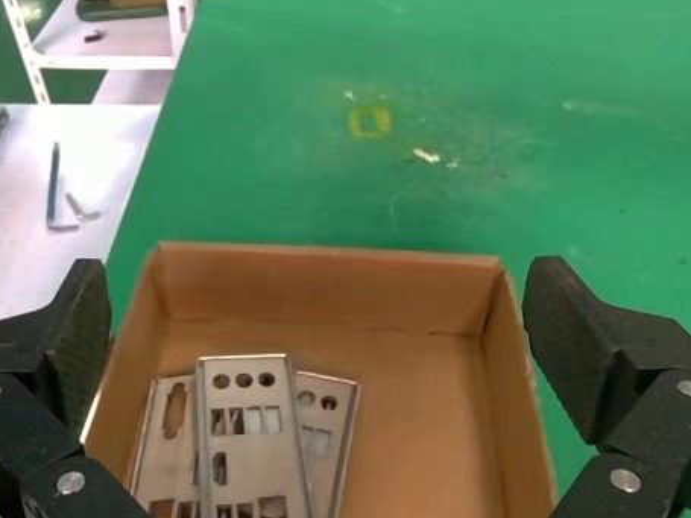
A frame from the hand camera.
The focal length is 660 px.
At which pixel can you see any box, and how far away, in metres?
(324, 281), 0.338m
Who is nearer to the camera, the surface at (395, 219) or the surface at (310, 55)?
surface at (395, 219)
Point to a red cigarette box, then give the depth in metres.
Not in frame.
closer to camera: the surface at (175, 216) or the surface at (321, 459)?
surface at (321, 459)
